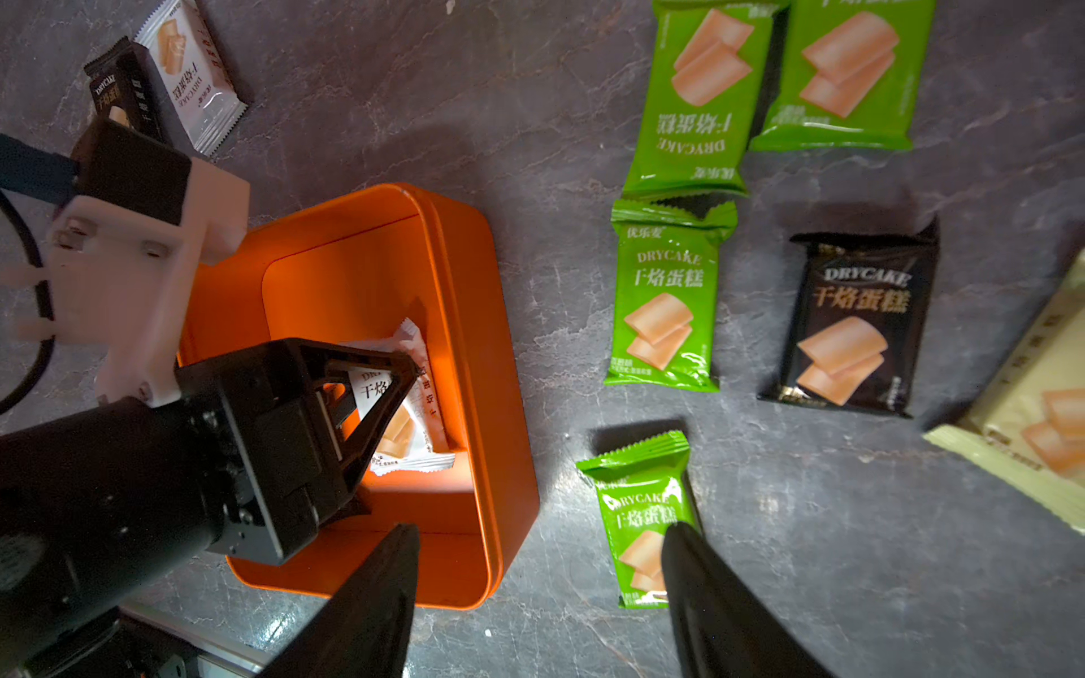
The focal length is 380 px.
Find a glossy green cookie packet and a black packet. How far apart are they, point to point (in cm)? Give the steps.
Glossy green cookie packet: pixel (710, 57), depth ≈ 15.5 cm
Black packet: pixel (868, 276), depth ≈ 14.3 cm
Offset across the image ≈ 10.0 cm
Depth offset = 15.5 − 14.3 = 1.2 cm
Straight-line distance = √(offset across the image² + depth offset²) = √(10.0² + 1.2²) = 10.1 cm
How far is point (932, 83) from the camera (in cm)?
14.5
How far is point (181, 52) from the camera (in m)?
0.257
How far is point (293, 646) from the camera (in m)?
0.061
